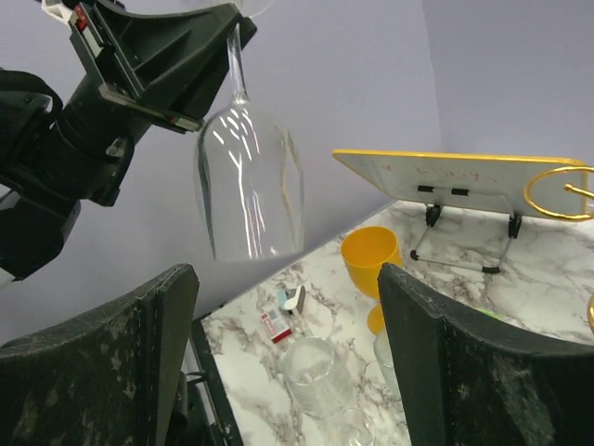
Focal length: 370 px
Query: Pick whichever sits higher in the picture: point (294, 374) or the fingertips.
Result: In the picture, the fingertips appear higher than point (294, 374).
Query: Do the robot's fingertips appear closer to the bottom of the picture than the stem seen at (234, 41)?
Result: Yes.
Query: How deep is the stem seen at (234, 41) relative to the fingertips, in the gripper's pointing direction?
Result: The approach-axis offset between the TCP and the stem seen at (234, 41) is 15.8 cm.
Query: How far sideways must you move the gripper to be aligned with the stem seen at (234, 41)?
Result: The arm's lateral step to align the jaws with the stem seen at (234, 41) is 3.5 cm to the left.
